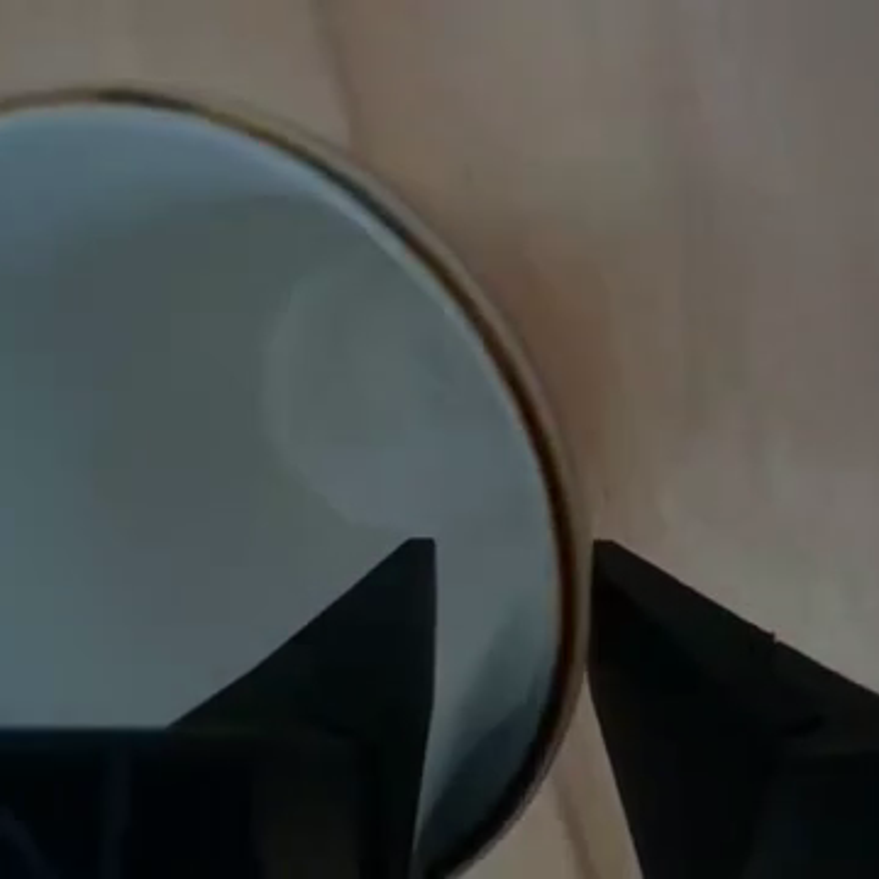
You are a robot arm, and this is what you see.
The gripper is lined up with the white-lined mug at column 81, row 465 once it moves 0.076 m to the left and 0.004 m up.
The distance from the camera to the white-lined mug at column 81, row 465 is 0.140 m.
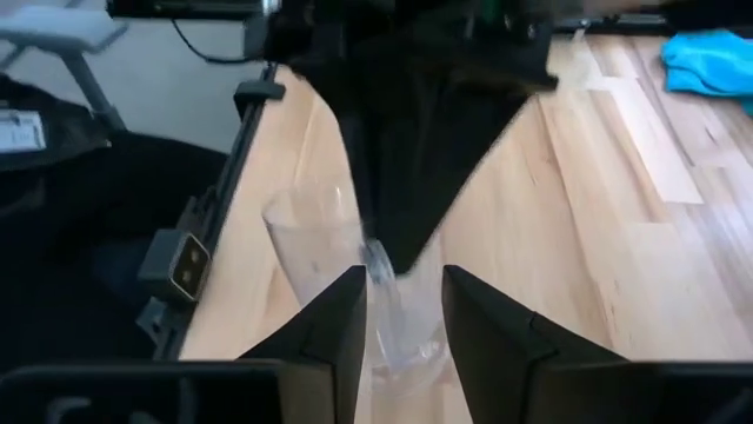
The distance from the camera to the handle at column 382, row 277 is 0.127 m.
